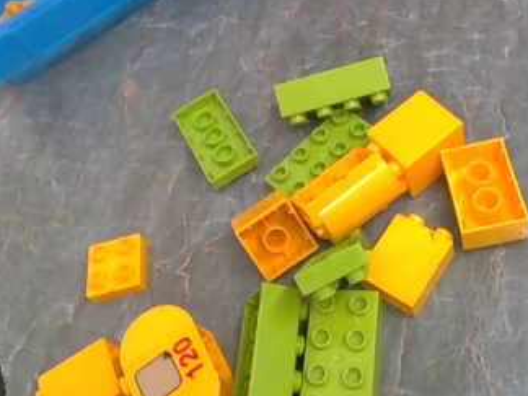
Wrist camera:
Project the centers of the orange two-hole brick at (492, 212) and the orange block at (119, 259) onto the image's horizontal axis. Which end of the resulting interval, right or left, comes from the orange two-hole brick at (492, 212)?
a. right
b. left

a

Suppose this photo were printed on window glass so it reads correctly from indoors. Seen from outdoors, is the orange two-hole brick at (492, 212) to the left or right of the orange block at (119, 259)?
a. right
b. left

b

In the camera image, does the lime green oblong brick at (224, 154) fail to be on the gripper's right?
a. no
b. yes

b

